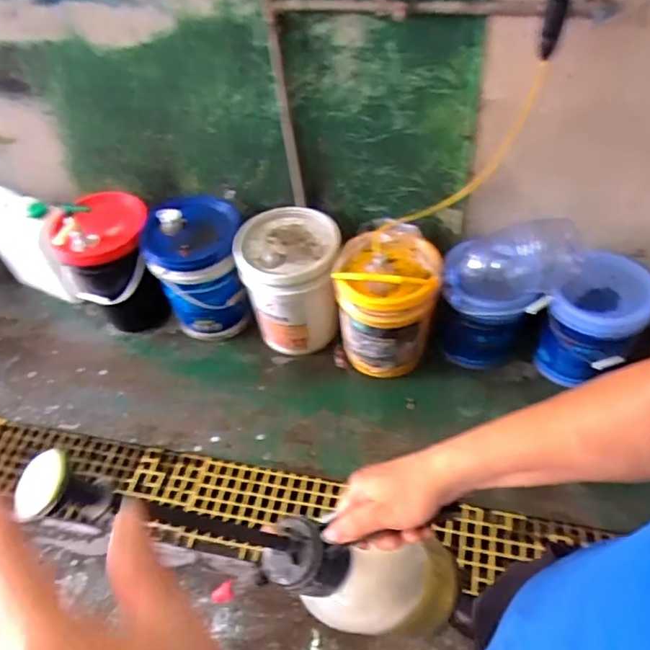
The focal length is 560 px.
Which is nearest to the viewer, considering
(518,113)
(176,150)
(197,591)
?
(197,591)

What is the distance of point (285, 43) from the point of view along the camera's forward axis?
59.59 inches

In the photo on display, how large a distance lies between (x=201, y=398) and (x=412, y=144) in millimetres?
1015

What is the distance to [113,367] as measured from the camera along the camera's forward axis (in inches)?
75.67

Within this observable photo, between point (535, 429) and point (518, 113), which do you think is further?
point (518, 113)

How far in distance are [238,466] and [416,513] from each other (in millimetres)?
1265

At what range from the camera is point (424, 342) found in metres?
1.818

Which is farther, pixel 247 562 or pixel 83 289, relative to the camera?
pixel 83 289

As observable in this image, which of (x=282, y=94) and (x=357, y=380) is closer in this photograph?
(x=282, y=94)

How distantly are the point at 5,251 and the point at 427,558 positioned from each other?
1.918 metres

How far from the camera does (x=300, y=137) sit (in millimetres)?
1736

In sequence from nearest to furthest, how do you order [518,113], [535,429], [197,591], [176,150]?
[535,429], [197,591], [518,113], [176,150]

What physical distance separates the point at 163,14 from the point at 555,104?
96.6 centimetres

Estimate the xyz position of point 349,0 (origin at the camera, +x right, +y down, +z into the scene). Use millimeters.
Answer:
(57, -744, 1417)

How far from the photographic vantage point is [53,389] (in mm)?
1902

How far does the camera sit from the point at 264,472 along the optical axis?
164.2cm

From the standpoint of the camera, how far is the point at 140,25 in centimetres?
145.8

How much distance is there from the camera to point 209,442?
1.699m

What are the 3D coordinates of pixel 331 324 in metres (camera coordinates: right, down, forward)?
(0.022, 0.013, 1.881)

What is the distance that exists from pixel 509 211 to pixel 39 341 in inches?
63.88

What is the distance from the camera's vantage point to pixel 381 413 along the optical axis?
1795 mm

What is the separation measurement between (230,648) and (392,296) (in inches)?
40.22

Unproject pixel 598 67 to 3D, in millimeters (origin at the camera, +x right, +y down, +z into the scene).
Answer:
(628, -577, 1379)
